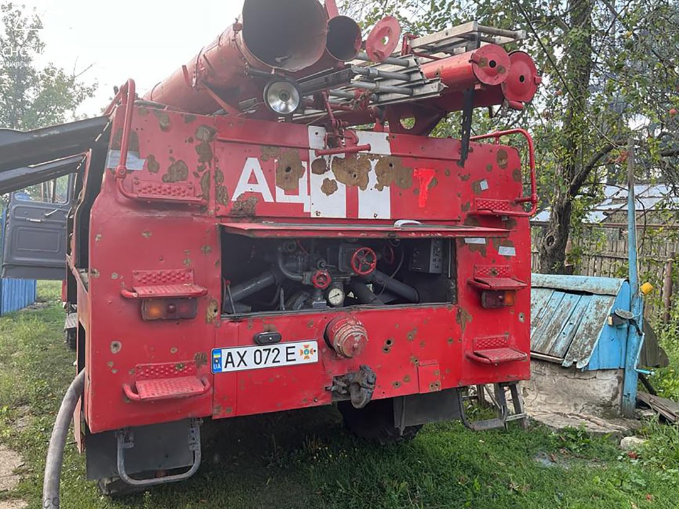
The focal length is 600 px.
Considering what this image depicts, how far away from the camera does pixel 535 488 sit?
3936 millimetres

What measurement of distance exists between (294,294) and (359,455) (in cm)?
155

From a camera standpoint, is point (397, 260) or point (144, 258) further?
point (397, 260)

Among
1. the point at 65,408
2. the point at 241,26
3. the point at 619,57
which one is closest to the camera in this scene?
the point at 241,26

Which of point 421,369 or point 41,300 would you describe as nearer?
point 421,369

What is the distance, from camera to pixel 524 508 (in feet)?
11.8

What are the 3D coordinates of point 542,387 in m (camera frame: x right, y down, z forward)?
(1.98, 1.30, 5.74)

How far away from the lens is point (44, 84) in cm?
2220

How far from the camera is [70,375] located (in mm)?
6595

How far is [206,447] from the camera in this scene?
443 cm

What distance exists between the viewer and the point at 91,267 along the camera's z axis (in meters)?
2.72

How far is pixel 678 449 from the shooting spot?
4.25 m

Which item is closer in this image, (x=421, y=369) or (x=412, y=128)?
(x=421, y=369)

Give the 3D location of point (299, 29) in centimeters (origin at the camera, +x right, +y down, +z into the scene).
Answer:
(-19, -105, 281)

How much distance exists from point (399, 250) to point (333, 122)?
1.15 metres

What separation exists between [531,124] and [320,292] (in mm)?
4460

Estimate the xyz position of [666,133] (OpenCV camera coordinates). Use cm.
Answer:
(314, -116, 562)

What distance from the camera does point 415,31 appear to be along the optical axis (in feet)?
21.4

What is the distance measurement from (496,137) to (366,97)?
990 millimetres

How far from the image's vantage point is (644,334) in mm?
5859

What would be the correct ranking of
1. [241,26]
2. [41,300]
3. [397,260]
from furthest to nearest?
[41,300]
[397,260]
[241,26]

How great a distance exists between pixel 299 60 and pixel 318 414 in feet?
11.1

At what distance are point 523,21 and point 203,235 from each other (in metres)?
4.52
